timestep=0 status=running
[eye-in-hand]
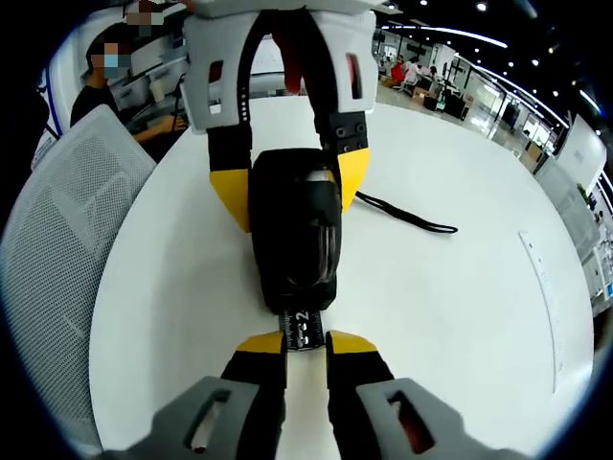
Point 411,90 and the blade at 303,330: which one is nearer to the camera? The blade at 303,330
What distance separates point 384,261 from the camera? Approx. 16.4 centimeters
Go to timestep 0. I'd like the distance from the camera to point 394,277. Approx. 15.6 centimeters
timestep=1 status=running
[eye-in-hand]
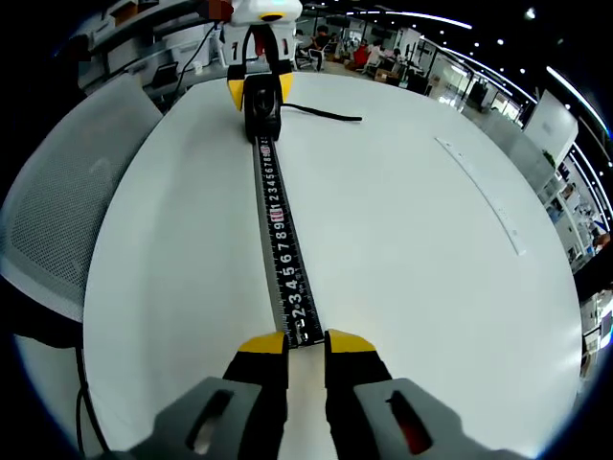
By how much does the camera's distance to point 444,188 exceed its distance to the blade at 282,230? Approx. 8.5 centimeters
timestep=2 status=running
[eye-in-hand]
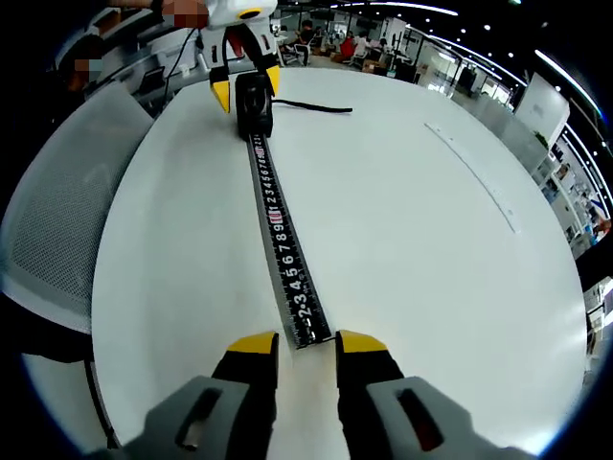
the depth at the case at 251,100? Approx. 20.1 centimeters
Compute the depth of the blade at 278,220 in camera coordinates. Approx. 16.4 centimeters
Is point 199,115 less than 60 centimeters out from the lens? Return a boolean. True
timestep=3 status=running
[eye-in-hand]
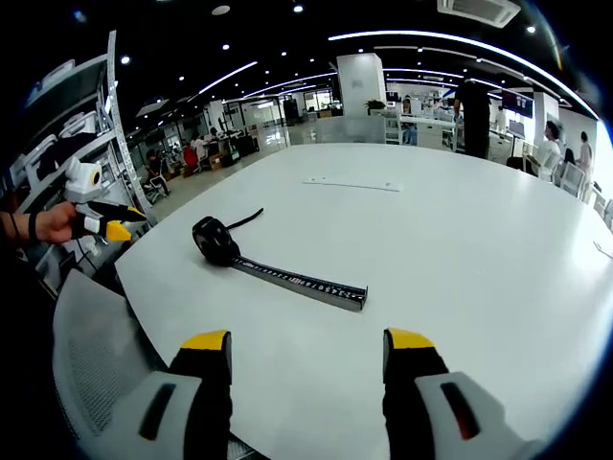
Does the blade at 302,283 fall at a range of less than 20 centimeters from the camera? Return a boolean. False
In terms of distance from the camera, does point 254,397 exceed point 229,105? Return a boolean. False
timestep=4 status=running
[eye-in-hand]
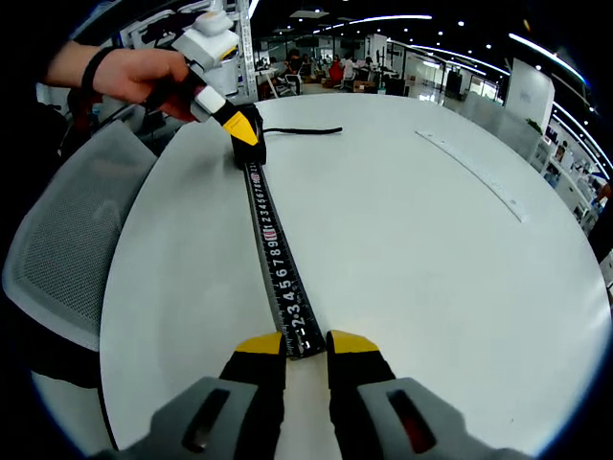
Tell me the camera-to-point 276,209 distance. Approx. 19.3 centimeters
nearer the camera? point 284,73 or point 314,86 Point 284,73
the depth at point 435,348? Approx. 11.2 centimeters
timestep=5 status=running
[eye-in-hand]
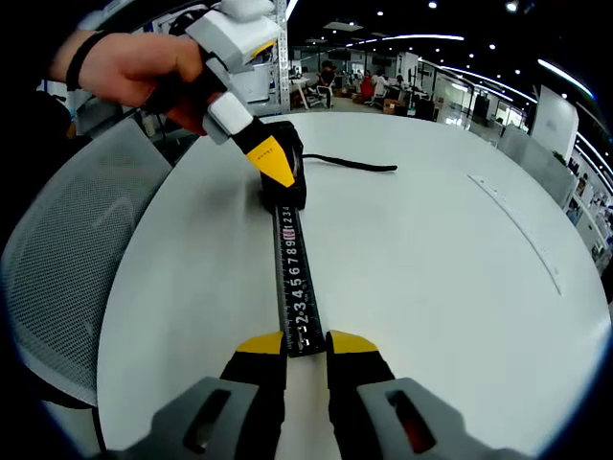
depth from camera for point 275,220 Approx. 19.8 centimeters
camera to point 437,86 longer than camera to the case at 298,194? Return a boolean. True
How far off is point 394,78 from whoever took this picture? Approx. 354.2 centimeters
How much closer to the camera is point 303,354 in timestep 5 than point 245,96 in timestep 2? 9.2 centimeters
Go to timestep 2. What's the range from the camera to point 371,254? Approx. 16.7 centimeters
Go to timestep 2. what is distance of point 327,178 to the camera Approx. 21.1 centimeters
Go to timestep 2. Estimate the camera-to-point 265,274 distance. Approx. 15.1 centimeters
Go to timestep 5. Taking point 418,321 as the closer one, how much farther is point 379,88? Approx. 344.0 centimeters
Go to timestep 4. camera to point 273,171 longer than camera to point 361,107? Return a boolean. False
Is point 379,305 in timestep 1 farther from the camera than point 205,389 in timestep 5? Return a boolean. True
